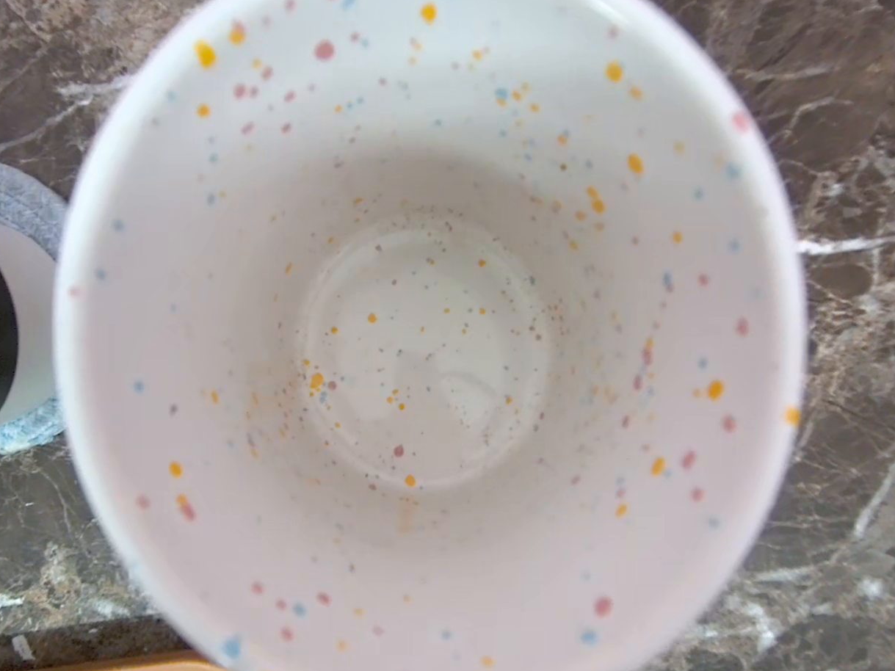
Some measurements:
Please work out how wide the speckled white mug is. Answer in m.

0.087

